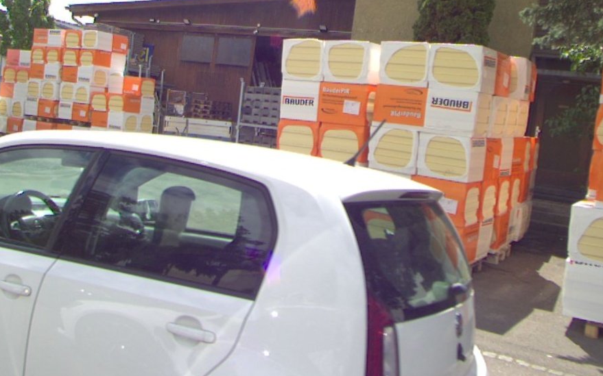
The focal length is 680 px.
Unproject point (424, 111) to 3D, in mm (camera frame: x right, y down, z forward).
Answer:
(1374, -840, 7721)

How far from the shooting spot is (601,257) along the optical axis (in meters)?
6.21

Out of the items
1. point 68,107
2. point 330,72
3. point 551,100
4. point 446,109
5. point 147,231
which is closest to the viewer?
point 147,231

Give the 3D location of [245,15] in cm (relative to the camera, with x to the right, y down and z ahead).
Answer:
(-196, -580, 2320)

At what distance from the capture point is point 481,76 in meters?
7.38

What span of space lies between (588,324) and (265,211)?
5.25 metres

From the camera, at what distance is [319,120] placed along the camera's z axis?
8.37 metres

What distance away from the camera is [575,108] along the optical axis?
1145 centimetres

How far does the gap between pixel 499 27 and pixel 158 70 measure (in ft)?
44.7

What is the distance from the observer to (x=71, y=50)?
18282mm

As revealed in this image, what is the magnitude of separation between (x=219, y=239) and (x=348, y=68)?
4.66 metres

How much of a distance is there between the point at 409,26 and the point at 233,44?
9.58 m

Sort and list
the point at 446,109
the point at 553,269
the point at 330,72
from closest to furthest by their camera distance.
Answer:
1. the point at 446,109
2. the point at 330,72
3. the point at 553,269

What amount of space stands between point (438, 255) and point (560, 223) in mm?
10235

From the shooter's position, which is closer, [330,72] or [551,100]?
[330,72]

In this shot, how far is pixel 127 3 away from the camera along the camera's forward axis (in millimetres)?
25311

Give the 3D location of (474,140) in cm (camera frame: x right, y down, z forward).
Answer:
(187, -51, 749)

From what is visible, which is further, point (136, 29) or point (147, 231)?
point (136, 29)

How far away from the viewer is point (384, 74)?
7.91 meters

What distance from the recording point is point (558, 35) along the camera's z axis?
7.82 meters

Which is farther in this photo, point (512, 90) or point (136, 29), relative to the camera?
point (136, 29)

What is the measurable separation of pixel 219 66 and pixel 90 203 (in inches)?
849

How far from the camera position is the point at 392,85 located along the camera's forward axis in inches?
310
